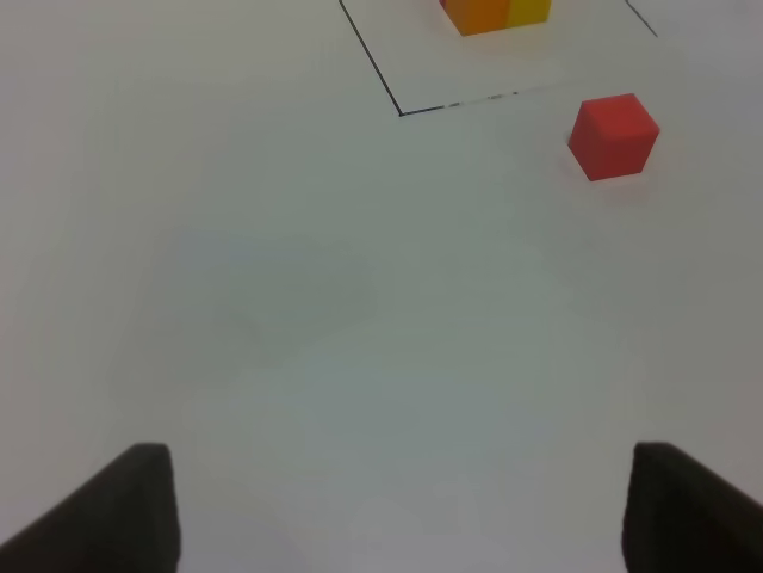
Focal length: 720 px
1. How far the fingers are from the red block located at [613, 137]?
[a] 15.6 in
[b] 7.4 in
[a] 15.6 in
